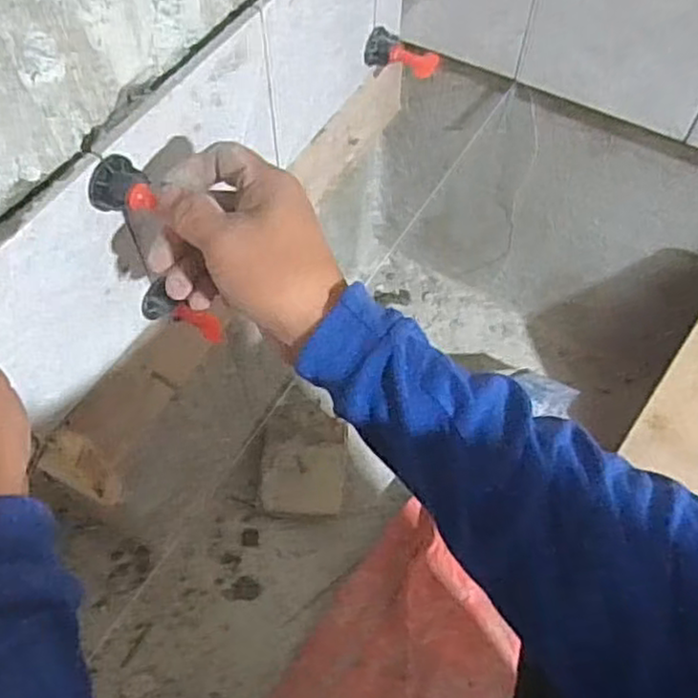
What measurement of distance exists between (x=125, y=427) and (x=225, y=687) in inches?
14.08

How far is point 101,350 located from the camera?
1.514 feet

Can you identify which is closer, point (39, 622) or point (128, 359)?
point (39, 622)

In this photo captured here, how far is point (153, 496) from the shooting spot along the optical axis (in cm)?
69.6

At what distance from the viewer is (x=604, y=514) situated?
11.41 inches

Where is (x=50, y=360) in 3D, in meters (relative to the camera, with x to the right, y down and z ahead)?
(-0.180, 0.007, 0.420)

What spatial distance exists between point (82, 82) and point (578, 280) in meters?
0.613

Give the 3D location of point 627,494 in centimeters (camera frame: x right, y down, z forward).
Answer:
(11.6, 6.1, 30.1)

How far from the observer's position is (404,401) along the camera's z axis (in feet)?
1.032

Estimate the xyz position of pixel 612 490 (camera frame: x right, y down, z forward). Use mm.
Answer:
(110, 59, 300)

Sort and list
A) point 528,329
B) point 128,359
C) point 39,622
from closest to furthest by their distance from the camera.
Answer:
point 39,622
point 128,359
point 528,329

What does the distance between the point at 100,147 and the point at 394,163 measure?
0.499m

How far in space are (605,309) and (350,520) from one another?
0.383 m

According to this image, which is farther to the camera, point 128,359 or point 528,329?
point 528,329

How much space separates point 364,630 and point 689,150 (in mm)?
554

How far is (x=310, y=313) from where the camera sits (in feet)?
1.067

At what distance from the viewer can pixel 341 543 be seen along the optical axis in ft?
2.544

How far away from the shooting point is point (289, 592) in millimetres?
771

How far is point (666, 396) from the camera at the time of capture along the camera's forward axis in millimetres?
749

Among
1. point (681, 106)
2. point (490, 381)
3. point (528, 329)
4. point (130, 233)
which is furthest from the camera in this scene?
point (528, 329)

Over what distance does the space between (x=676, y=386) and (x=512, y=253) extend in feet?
0.756

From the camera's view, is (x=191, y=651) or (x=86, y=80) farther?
(x=191, y=651)

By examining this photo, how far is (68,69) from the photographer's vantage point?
0.355m
